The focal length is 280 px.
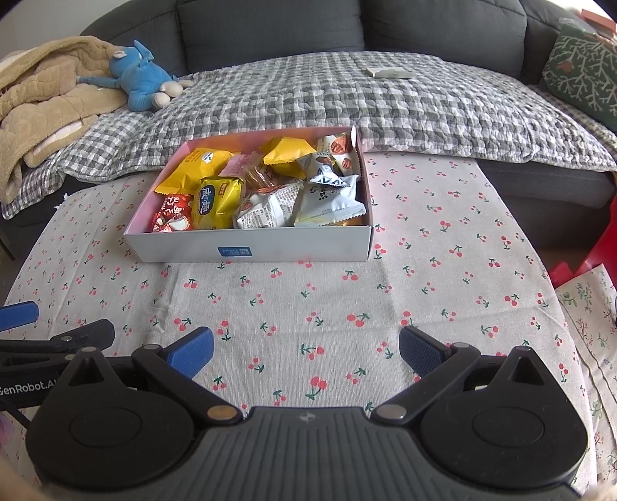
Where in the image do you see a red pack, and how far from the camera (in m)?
[172,217], 0.291 m

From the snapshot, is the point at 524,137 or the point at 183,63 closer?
the point at 524,137

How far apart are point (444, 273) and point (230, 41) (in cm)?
85.2

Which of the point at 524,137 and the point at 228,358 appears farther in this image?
the point at 524,137

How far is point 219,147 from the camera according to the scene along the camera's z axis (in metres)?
0.379

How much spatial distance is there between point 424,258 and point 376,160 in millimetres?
181

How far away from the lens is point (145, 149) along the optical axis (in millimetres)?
419

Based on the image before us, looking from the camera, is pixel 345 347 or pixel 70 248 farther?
pixel 70 248

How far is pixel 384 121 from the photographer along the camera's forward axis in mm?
367

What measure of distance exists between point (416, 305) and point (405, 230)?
9.2cm

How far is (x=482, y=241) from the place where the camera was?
10.54 inches

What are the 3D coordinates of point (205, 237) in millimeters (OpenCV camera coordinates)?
(-92, -22, 252)

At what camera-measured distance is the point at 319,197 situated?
0.831ft

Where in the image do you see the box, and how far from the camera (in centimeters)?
(247, 250), 26.2 centimeters

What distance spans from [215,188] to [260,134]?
136mm

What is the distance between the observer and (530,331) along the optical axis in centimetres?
19.6

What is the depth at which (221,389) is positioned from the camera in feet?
0.652

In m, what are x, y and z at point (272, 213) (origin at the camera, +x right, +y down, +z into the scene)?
(-0.029, -0.043, 0.249)

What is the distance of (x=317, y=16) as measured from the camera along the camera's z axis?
1.988ft

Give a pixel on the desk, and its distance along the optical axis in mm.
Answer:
[444, 246], 269 mm
